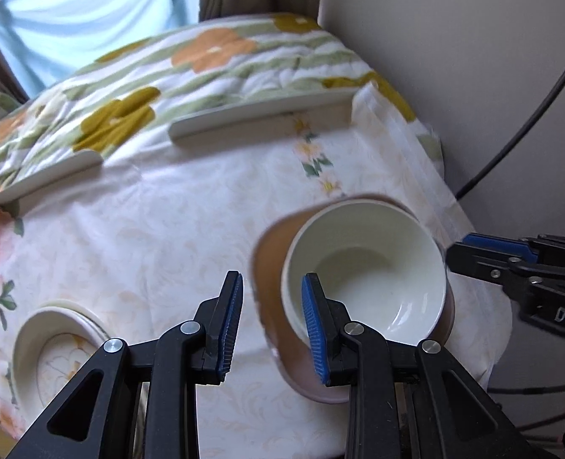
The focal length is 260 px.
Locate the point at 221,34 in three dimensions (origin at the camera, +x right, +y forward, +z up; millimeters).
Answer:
(-217, 725, 703)

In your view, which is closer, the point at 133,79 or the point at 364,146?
the point at 364,146

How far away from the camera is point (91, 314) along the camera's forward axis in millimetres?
180

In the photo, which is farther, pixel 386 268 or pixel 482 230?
pixel 482 230

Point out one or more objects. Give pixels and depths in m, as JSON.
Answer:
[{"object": "cream floral tablecloth", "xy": [172, 230], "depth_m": 0.255}, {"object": "white bowl", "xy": [366, 276], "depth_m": 0.202}]

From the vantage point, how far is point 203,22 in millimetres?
784

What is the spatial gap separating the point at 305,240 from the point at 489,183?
0.687 meters

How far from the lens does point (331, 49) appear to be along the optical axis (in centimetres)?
72.5

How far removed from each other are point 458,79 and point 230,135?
0.664 meters

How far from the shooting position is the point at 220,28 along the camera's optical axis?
2.418ft

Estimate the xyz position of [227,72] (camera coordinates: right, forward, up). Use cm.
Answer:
(-16.0, 64.6, 45.8)

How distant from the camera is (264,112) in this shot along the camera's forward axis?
305 millimetres

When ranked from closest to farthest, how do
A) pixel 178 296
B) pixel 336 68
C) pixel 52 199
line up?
pixel 178 296 < pixel 52 199 < pixel 336 68

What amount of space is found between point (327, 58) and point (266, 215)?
0.717 meters

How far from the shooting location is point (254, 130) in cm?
31.0

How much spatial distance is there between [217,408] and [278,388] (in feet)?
0.190

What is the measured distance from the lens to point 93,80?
640 mm

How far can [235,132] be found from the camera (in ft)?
1.006
